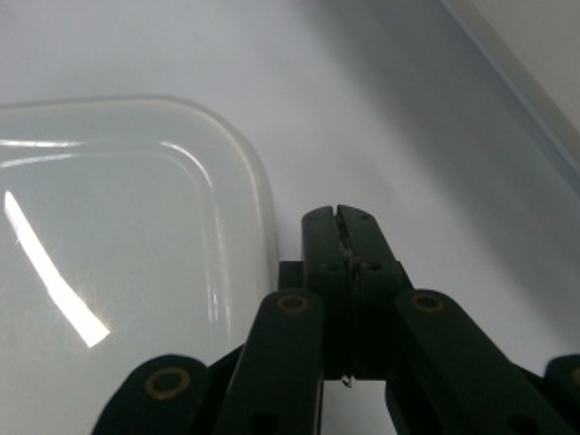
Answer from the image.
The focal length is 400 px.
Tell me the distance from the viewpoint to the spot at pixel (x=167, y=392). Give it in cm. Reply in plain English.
From where the picture was taken, the spot at pixel (x=167, y=392) is about 5.4 cm away.

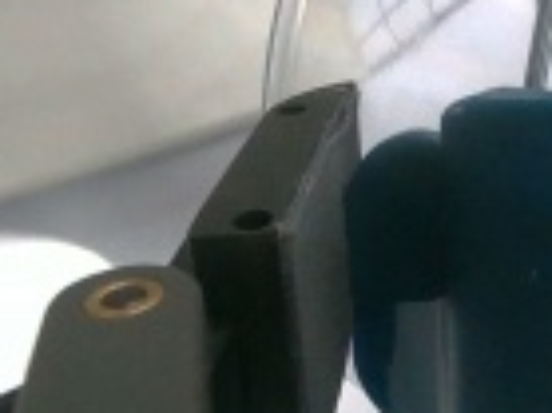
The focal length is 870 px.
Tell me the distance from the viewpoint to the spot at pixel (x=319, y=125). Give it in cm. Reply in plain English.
From where the picture was taken, the spot at pixel (x=319, y=125) is about 10.1 cm away.

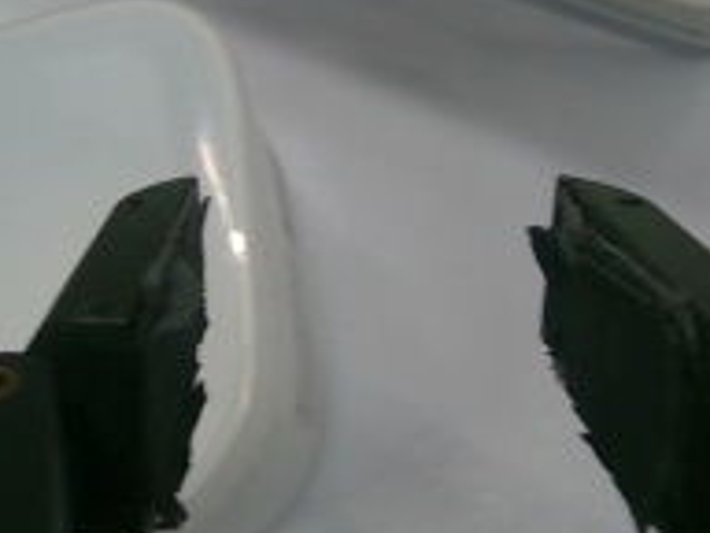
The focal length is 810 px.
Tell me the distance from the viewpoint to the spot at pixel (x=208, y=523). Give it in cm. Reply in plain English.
From where the picture was taken, the spot at pixel (x=208, y=523) is about 19.3 cm away.

